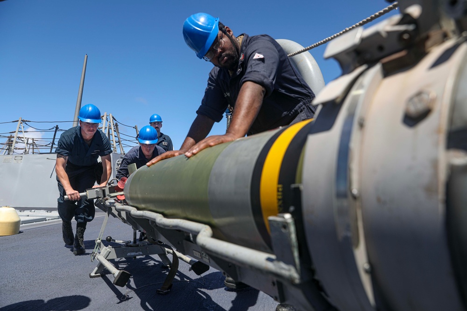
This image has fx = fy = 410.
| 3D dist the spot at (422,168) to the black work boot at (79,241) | 136.2 inches |
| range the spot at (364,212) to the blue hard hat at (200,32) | 53.2 inches |
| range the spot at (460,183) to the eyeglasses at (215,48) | 56.6 inches |
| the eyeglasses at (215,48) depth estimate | 81.7 inches |
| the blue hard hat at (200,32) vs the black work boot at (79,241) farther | the black work boot |
